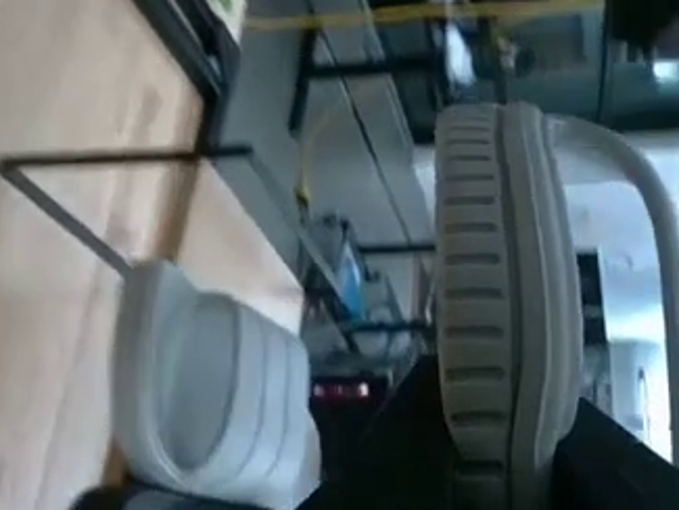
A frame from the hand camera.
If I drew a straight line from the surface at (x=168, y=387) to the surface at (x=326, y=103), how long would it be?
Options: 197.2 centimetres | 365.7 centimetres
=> 365.7 centimetres
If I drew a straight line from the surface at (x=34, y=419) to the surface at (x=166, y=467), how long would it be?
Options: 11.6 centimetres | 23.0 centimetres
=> 23.0 centimetres
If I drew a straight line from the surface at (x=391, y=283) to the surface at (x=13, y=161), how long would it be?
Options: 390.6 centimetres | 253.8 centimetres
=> 390.6 centimetres
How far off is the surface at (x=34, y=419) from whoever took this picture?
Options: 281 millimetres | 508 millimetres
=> 508 millimetres
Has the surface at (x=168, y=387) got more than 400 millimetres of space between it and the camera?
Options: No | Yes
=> No
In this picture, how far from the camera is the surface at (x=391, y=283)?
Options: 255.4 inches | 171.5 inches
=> 171.5 inches
